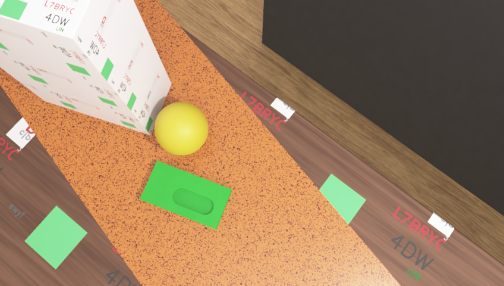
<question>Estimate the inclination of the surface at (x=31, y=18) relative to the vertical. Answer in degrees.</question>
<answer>90°</answer>
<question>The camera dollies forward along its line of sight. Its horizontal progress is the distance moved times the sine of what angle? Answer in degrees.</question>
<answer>15°</answer>
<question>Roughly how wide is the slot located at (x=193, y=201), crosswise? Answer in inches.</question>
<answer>0.7 inches</answer>
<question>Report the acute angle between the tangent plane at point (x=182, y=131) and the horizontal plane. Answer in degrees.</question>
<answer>25°</answer>
